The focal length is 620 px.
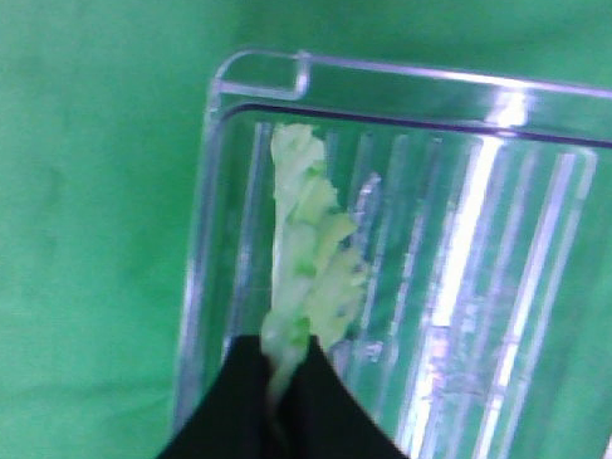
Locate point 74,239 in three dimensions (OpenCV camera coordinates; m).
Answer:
(-0.073, 0.003, 0.192)

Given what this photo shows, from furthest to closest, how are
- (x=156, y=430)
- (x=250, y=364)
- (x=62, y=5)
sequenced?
(x=156, y=430) → (x=62, y=5) → (x=250, y=364)

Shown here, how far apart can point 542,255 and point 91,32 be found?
161mm

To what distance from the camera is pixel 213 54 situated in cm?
18.0

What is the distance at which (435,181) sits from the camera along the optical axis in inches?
7.98

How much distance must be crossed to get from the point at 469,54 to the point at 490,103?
0.017m

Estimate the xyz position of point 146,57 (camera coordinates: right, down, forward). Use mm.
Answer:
(-46, -50, 177)

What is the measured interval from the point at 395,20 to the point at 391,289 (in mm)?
87

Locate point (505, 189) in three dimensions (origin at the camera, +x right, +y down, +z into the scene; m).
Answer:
(0.065, -0.013, 0.208)

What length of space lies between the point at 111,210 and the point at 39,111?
1.41 inches

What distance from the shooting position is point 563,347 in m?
0.230

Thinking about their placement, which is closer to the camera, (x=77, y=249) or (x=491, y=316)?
(x=77, y=249)

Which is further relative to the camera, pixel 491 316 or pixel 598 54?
pixel 491 316

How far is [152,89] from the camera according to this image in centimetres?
18.0

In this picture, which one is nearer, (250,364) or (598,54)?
(250,364)

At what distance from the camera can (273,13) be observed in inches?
7.02

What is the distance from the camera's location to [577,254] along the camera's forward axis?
218 mm

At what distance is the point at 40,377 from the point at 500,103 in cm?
17.4

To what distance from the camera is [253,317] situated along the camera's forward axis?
0.209 metres

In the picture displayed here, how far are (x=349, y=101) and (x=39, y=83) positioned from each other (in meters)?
0.091

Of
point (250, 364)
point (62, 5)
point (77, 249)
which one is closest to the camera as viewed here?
point (250, 364)

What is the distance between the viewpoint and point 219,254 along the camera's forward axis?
20.0 centimetres

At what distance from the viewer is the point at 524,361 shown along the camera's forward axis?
23.0cm
